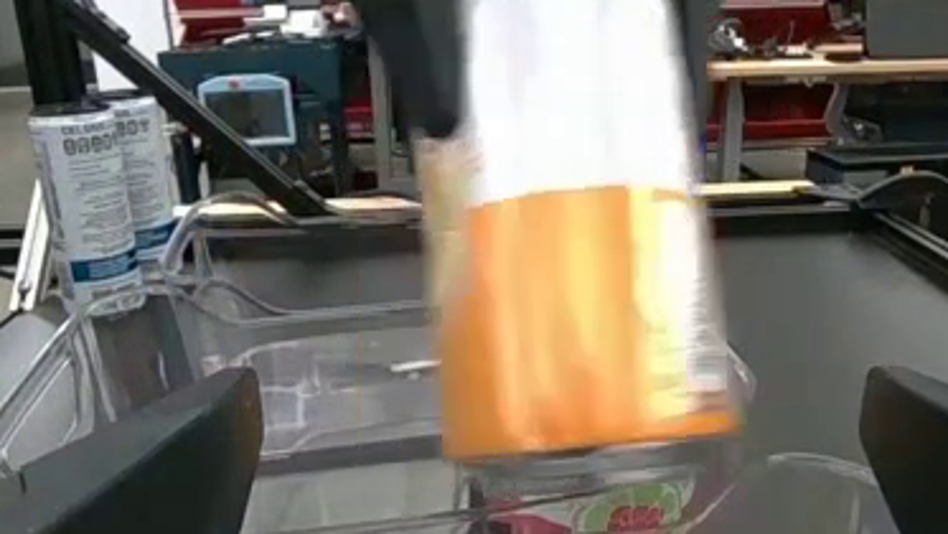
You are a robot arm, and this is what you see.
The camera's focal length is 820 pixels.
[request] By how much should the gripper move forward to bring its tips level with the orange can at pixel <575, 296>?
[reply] 5.2cm along the approach axis.
